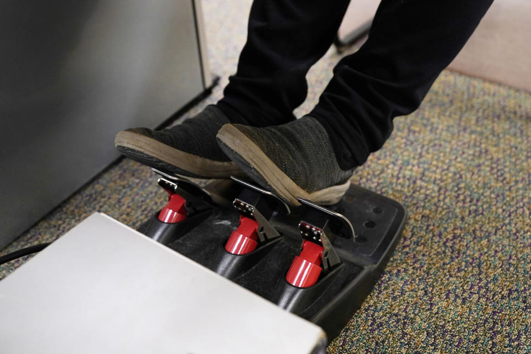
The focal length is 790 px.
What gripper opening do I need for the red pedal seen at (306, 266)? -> 42 mm
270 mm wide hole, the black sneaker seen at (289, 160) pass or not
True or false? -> true
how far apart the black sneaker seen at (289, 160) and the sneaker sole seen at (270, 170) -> 46 mm
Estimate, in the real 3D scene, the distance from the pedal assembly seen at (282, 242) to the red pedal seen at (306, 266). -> 121 mm
